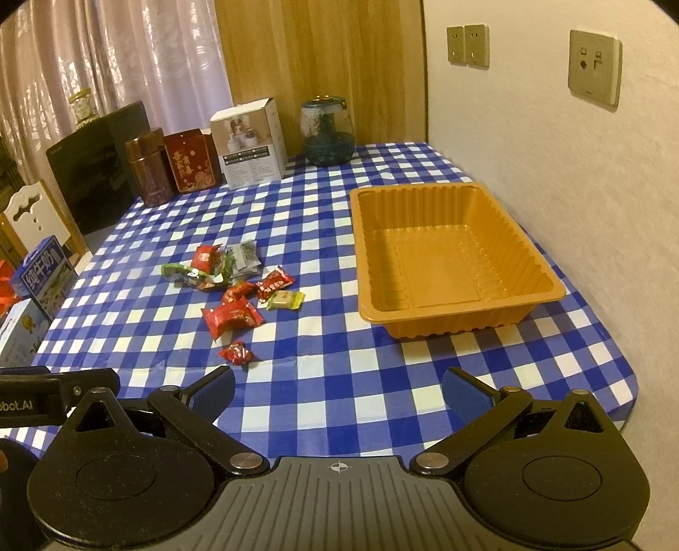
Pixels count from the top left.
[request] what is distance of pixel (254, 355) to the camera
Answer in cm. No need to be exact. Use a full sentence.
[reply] Relative to the camera, pixel (254, 355) sits at a depth of 35 centimetres.
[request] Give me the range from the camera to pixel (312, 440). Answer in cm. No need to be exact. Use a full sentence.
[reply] The distance between the lens and pixel (312, 440) is 27 centimetres.
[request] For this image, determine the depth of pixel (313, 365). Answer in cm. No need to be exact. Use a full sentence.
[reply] The depth of pixel (313, 365) is 33 centimetres.
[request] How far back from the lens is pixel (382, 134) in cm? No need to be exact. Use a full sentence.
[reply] Relative to the camera, pixel (382, 134) sits at a depth of 80 centimetres.
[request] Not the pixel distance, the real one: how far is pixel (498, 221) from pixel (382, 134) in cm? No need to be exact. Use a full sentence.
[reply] The direct distance between pixel (498, 221) and pixel (382, 134) works out to 54 centimetres.
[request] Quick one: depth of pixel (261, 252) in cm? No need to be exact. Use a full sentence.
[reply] In camera coordinates, pixel (261, 252) has a depth of 50 centimetres.
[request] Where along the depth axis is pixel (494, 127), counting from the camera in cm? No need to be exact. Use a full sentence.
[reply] Seen from the camera, pixel (494, 127) lies at a depth of 48 centimetres.
